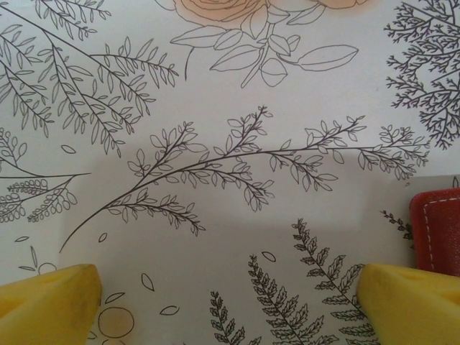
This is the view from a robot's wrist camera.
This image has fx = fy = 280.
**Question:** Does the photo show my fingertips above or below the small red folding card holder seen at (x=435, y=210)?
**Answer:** below

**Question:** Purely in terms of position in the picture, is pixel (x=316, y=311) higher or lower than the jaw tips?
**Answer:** lower

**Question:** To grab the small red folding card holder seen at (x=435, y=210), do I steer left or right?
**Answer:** right

